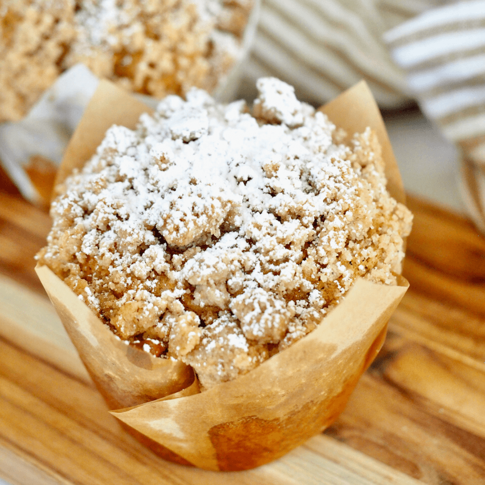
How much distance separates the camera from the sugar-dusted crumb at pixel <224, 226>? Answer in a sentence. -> Its depth is about 17.1 cm.
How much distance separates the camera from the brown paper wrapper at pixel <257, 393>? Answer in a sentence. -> Its depth is about 15.8 cm.
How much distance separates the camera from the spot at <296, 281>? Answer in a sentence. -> Its depth is about 16.2 cm.
